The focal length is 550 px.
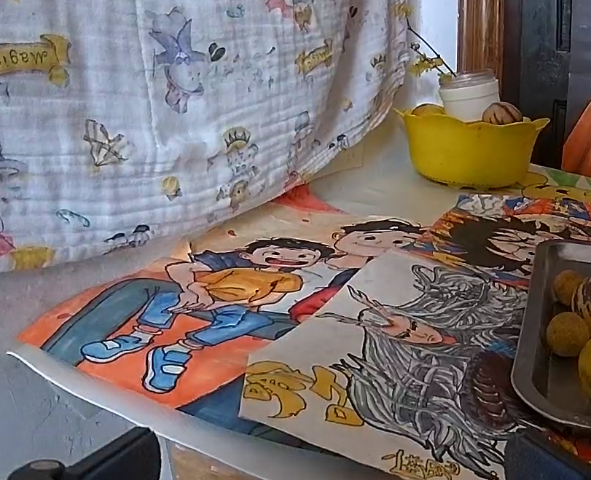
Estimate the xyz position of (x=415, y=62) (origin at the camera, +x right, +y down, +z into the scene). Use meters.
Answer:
(0.171, -0.265, 0.755)

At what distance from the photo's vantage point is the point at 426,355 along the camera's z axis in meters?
0.296

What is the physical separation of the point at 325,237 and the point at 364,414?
30.0cm

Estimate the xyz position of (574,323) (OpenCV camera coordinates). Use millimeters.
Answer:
(166, 47, 289)

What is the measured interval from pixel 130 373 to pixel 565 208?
1.694ft

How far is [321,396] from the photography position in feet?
0.797

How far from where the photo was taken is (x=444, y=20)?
831 mm

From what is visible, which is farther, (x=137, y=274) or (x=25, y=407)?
(x=137, y=274)

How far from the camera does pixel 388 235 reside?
0.527 m

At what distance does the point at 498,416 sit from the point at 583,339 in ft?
0.324

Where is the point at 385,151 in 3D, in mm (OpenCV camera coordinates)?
(132, -134, 794)

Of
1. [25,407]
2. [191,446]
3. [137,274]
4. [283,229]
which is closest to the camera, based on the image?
[191,446]

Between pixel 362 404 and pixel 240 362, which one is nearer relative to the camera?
pixel 362 404

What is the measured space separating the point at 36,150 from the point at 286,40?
10.06 inches

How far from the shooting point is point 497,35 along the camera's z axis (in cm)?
79.9

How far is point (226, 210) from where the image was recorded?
1.466 ft

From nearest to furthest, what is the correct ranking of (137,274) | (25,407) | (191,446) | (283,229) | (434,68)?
(191,446), (25,407), (137,274), (283,229), (434,68)

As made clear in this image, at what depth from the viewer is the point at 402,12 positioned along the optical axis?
0.708 meters

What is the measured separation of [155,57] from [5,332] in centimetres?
20.4

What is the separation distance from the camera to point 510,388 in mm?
256

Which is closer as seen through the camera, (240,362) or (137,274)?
(240,362)

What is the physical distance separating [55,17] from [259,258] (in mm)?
261

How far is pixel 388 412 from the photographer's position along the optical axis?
236mm
